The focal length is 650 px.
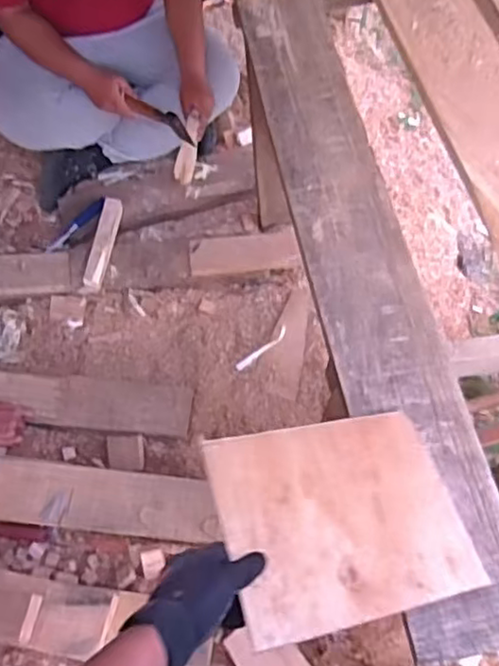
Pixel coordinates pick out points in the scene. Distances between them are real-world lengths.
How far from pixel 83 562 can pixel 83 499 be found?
0.475ft

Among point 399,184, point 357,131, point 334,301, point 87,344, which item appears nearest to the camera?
point 334,301

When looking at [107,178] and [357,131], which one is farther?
[107,178]

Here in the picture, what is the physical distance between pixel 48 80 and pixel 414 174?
3.920ft

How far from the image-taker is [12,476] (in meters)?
1.343

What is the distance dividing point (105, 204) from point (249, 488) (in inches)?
42.80

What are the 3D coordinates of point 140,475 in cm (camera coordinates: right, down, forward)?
(-22.1, 28.8, 134.0)

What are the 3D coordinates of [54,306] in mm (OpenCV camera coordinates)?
(-465, -63, 1560)

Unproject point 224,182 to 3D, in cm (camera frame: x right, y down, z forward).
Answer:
(-6.7, -40.4, 172.8)

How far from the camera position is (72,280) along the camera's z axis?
61.42 inches

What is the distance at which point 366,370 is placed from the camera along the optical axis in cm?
87.5

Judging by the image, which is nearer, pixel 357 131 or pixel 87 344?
pixel 357 131

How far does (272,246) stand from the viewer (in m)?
1.661

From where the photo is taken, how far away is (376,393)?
0.863 metres

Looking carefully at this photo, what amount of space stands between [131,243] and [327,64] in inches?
28.82

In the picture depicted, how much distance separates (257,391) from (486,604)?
0.845 metres

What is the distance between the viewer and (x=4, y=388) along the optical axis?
141.7 centimetres

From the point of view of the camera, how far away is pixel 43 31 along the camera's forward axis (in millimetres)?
1566

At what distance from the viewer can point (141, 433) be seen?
1.443 meters

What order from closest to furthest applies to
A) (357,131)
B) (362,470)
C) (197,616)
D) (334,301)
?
1. (197,616)
2. (362,470)
3. (334,301)
4. (357,131)

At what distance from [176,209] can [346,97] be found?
0.745 m

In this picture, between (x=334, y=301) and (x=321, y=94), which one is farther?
(x=321, y=94)

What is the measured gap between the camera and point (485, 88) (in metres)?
1.081
